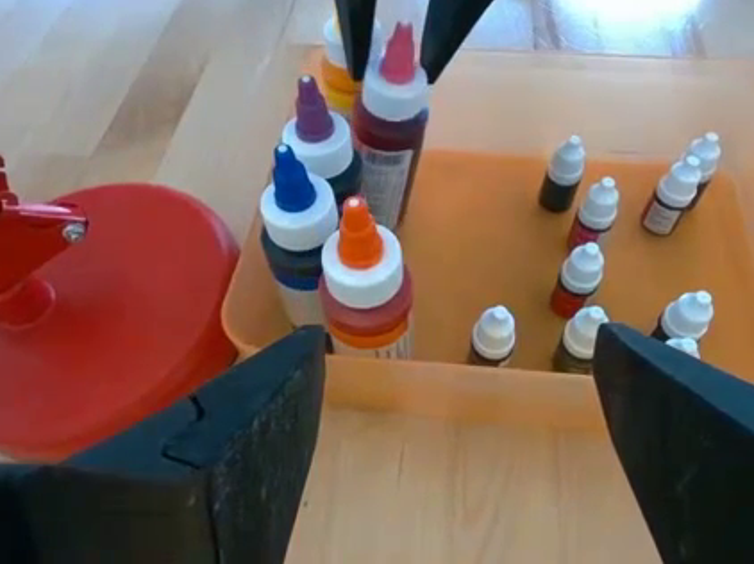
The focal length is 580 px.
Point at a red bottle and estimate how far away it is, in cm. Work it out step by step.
Position in the image: (392, 109)
Endpoints: (354, 117), (424, 131)
Size in pixels = √((424 − 354)² + (131 − 117)²) = 71 px
Physical size ≈ 3.3 cm
Distance from the camera = focal length × physical size ÷ size in pixels = 580 × 3.3 ÷ 71 = 27.0 cm
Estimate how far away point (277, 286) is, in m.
0.23
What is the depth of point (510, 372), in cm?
20.1
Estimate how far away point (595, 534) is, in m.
0.23
